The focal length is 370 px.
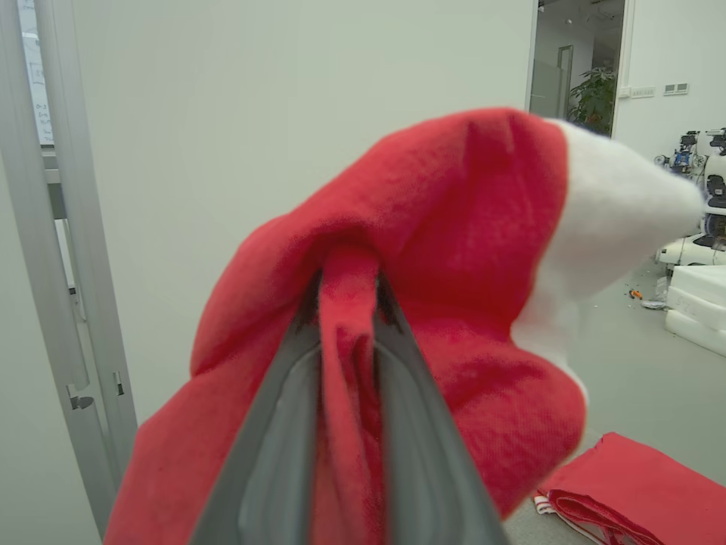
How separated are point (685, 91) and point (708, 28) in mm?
524

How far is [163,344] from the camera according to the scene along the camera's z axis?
492 millimetres

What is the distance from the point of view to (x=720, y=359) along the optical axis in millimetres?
1625

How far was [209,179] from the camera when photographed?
481 mm

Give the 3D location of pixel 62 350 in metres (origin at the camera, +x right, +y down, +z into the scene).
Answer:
(-0.362, 0.094, 0.415)

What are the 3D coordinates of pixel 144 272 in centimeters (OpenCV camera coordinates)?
(-28.2, 0.1, 45.5)

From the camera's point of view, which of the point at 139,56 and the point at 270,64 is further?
the point at 270,64

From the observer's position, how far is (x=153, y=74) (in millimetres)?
410

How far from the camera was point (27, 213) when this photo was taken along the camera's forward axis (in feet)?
1.192

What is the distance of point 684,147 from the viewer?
3178 millimetres

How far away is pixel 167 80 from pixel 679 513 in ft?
2.516

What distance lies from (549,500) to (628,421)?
1.133 m

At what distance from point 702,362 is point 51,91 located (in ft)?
7.373

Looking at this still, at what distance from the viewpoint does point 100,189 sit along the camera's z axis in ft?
1.325

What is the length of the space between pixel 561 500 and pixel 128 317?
0.559 meters

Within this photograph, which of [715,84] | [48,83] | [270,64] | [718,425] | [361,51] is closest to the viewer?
[48,83]

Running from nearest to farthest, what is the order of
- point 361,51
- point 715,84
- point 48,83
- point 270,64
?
1. point 48,83
2. point 270,64
3. point 361,51
4. point 715,84

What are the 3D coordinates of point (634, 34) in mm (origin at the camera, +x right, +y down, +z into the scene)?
(2490, -2178, 3356)

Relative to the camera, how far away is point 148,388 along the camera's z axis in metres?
0.493

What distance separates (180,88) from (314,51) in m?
0.211

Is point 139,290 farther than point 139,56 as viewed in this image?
Yes

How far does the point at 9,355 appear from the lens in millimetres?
380

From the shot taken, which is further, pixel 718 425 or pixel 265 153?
pixel 718 425
